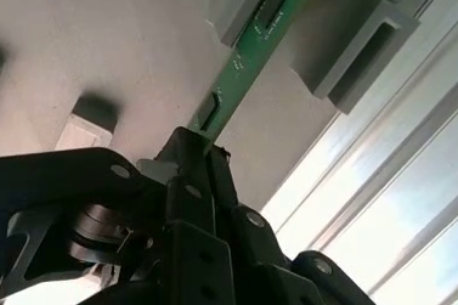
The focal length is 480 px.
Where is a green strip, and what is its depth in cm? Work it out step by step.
Pixel: (272, 20)
Opposite edges: (237, 43), (267, 62)
Size in pixels = √((267 - 237)² + (62 - 43)²) = 36 px
Real size ≈ 1.1 cm
Depth = focal length × real size / size in pixels = 480 × 1.1 / 36 = 14.7 cm
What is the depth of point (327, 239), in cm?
22.5
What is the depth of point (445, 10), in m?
0.170
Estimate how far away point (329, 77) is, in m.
0.155
